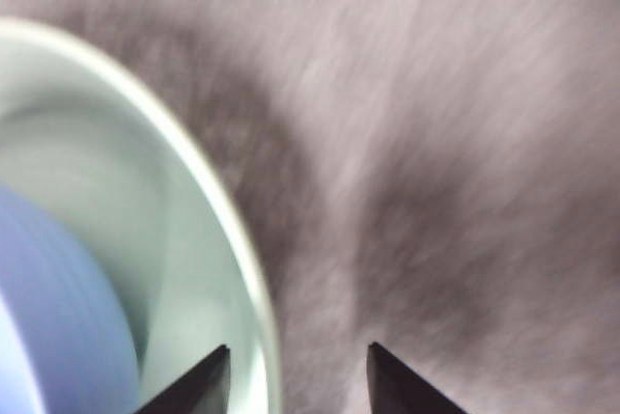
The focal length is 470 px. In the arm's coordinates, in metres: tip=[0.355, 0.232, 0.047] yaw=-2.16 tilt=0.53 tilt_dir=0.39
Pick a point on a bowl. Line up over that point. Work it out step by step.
Bowl: at (47, 358)
Where the gripper would land: (312, 351)
Error right in the image ≈ -0.035 m
Error up in the image ≈ 0.008 m
Image right, in the arm's axes = (cos(yaw), sin(yaw)) = (cos(-2.16), sin(-2.16)) = (-0.556, -0.831)
Image up, in the arm's axes = (-sin(yaw), cos(yaw)) = (0.831, -0.556)
Move = error right * image right + error up * image up = -0.035 * (-0.556, -0.831) + 0.008 * (0.831, -0.556) = (0.026, 0.025) m
Goal = tip + move = (0.355, 0.232) + (0.026, 0.025) = (0.381, 0.257) m
Distance to move = sqrt(0.026^2 + 0.025^2) = 0.036 m
Lined up before the move (within 0.02 m)? 0.036 >= 0.02, so no
